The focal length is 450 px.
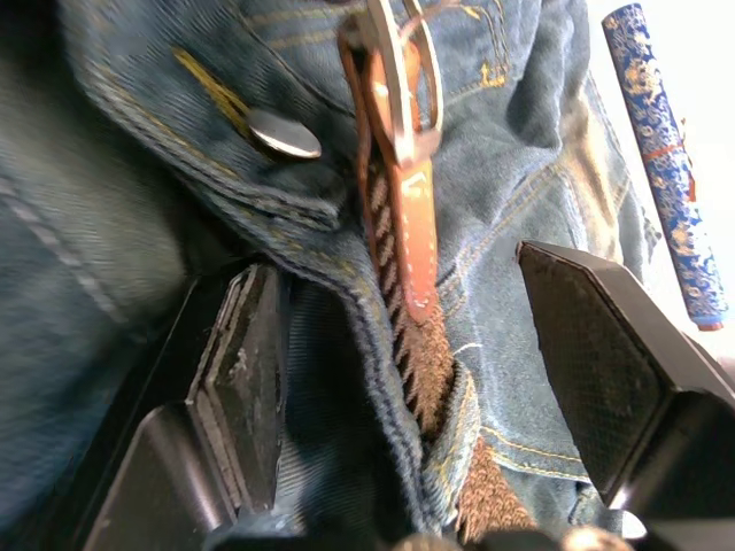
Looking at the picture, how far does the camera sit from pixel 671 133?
0.522 m

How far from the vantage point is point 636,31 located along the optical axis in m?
0.519

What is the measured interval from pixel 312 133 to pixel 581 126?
26.2 cm

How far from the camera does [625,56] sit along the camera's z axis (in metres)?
0.528

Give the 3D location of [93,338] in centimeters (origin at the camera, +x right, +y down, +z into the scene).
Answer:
(-4.5, 1.1, 7.3)

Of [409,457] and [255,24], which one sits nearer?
[409,457]

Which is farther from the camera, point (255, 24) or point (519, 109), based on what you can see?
point (519, 109)

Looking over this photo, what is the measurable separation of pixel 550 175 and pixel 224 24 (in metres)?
0.194

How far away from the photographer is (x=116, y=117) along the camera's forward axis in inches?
2.73

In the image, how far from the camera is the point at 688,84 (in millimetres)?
570

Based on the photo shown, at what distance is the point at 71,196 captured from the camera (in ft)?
0.236

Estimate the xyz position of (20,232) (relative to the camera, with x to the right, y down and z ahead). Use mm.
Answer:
(-52, -6, 66)

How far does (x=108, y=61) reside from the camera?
0.068 metres

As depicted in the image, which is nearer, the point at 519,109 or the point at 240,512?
the point at 240,512

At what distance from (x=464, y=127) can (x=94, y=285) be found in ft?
0.501

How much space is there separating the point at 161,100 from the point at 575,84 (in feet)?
0.944

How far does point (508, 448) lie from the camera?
158 mm

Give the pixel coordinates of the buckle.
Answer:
[396,69]
